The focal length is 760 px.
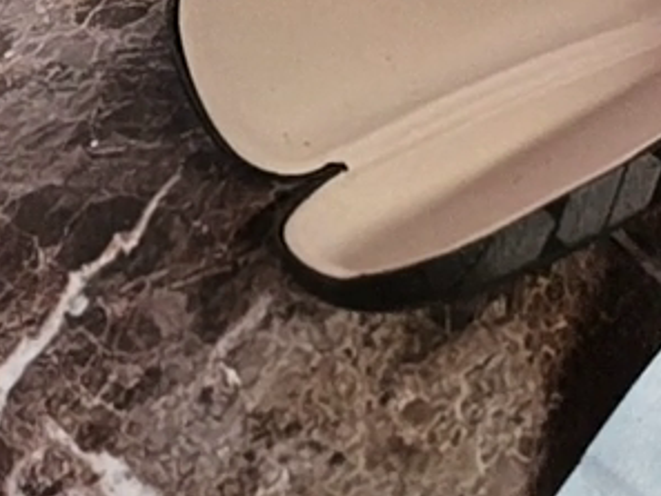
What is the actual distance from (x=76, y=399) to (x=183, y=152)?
0.061 meters

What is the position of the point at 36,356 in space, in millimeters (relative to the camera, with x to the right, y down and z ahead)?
(-61, 22, 149)

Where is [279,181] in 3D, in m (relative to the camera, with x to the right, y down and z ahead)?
(-0.011, -0.014, 0.163)

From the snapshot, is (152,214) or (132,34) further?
(132,34)

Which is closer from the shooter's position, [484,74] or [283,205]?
[283,205]

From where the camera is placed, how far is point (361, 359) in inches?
6.16

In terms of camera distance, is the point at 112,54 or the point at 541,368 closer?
the point at 541,368

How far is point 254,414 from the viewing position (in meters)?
0.149

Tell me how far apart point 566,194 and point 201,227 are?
0.266 ft

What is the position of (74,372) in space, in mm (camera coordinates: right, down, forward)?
(-52, 25, 149)

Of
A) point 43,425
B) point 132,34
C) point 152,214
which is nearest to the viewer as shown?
point 43,425

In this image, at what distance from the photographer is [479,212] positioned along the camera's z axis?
13.1cm

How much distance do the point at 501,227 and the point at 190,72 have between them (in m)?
0.070

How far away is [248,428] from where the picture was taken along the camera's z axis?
14.8cm

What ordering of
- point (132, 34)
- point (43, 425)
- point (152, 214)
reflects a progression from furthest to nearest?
point (132, 34)
point (152, 214)
point (43, 425)

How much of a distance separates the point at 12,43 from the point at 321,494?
0.441 ft

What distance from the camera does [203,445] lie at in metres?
0.145

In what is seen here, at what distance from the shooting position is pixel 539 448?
0.499 feet

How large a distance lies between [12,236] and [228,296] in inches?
1.99

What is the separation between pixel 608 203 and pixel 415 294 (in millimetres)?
37

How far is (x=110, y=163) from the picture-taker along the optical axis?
0.169 m

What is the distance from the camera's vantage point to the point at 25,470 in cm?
13.9

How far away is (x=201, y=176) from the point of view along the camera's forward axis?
0.559 ft
